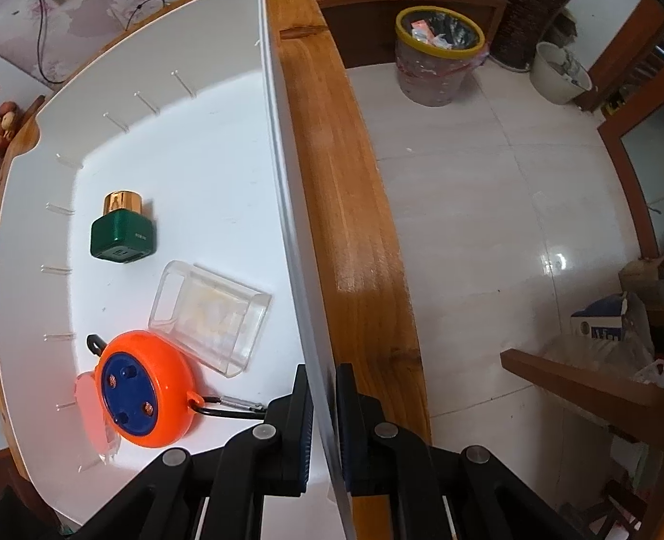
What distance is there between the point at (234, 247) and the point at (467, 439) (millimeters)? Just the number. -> 900
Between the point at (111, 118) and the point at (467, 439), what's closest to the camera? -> point at (111, 118)
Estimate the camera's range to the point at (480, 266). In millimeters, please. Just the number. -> 792
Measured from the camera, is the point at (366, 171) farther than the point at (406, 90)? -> no
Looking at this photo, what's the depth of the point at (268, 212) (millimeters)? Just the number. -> 173
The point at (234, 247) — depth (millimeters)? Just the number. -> 173
